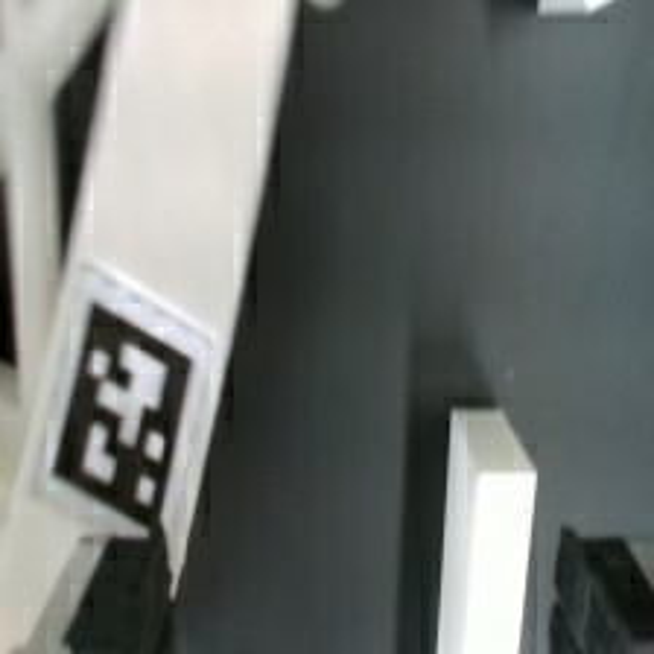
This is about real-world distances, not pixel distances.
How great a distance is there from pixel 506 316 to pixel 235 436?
0.363 feet

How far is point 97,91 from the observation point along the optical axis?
0.512 ft

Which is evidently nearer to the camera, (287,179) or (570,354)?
(287,179)

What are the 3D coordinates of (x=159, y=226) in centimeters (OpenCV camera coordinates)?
(-5.3, -1.7, 14.2)

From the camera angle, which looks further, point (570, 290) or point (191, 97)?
point (570, 290)

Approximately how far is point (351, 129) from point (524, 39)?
0.063 metres

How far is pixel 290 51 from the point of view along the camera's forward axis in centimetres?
15.9

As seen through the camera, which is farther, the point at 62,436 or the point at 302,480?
the point at 302,480

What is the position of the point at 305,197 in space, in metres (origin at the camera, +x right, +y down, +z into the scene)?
(-0.010, -0.026, 0.168)

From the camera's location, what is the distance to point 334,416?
0.184 m

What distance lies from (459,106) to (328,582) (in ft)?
0.397

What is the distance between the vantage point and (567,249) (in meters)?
0.179

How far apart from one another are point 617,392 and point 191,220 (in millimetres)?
173

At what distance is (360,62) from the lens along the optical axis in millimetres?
161

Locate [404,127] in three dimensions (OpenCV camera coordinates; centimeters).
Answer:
(2.6, -4.0, 16.6)

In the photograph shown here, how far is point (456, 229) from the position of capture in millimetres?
175

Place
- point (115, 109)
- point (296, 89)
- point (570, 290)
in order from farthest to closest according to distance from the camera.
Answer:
point (570, 290) > point (296, 89) > point (115, 109)

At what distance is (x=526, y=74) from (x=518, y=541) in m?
0.094

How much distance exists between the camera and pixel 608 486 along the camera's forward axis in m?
0.201

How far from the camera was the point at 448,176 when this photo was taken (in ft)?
0.560

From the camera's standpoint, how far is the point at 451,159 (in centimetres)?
17.0

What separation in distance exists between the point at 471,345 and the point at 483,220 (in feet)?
0.093

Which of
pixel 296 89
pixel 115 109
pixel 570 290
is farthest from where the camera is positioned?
pixel 570 290
